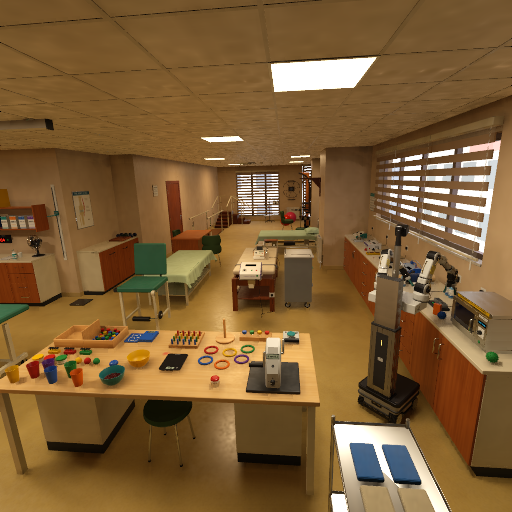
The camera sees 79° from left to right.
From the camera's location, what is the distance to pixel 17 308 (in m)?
3.698

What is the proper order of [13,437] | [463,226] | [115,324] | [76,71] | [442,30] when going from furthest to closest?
[115,324]
[463,226]
[13,437]
[76,71]
[442,30]

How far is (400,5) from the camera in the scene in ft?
3.806

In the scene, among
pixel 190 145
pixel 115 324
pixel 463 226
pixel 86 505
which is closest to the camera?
pixel 86 505

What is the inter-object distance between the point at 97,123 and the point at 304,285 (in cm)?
362.7

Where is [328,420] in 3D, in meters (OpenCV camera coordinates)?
(0.661, 1.499, 2.826)

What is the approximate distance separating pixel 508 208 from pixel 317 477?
104.35 inches

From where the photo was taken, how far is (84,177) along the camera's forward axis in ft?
20.342

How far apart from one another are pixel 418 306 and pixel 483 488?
4.268 ft

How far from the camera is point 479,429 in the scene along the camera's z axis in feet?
7.118

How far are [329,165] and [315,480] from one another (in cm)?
596.4

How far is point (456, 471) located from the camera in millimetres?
2310

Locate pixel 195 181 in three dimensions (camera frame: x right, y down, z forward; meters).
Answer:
(-2.320, -2.857, 11.890)

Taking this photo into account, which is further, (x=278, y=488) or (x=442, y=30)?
(x=278, y=488)

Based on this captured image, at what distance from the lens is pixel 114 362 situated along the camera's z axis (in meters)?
2.397

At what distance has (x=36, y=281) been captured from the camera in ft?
17.968

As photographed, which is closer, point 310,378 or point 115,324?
point 310,378

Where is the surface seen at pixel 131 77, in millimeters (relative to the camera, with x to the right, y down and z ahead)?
(-753, -1080, 1876)

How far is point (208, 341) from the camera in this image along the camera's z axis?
2723mm

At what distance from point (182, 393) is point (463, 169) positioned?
3347 mm

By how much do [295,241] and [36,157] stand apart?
6.986m

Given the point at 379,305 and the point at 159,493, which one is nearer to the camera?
the point at 159,493

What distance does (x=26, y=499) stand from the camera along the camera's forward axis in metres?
2.192
